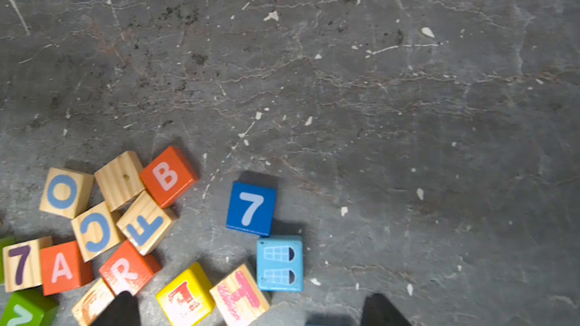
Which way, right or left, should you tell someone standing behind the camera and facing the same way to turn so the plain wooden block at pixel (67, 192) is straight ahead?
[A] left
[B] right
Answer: [A] left
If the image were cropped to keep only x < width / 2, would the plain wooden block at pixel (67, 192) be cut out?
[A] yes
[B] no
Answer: [B] no
